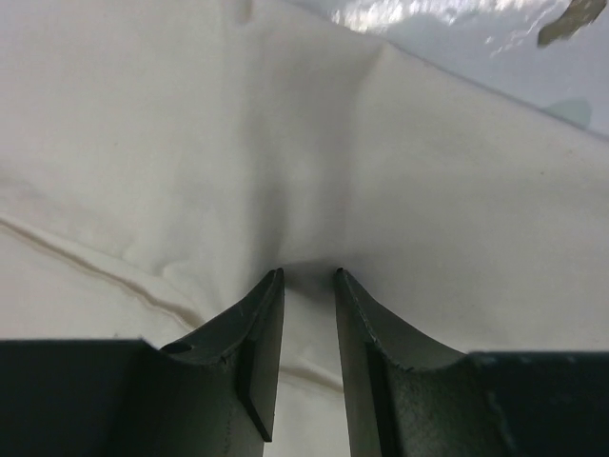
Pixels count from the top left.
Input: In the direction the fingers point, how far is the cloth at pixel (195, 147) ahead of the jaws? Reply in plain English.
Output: The gripper's remaining advance to be level with the cloth at pixel (195, 147) is 34 millimeters.
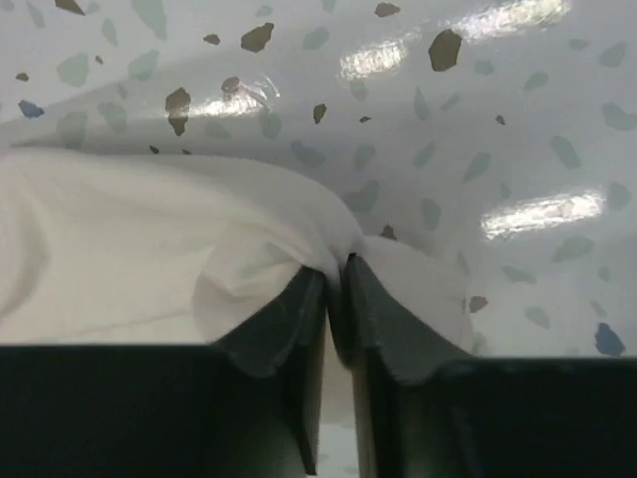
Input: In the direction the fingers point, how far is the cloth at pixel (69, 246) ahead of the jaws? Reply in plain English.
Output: The gripper's remaining advance to be level with the cloth at pixel (69, 246) is 72 millimeters.
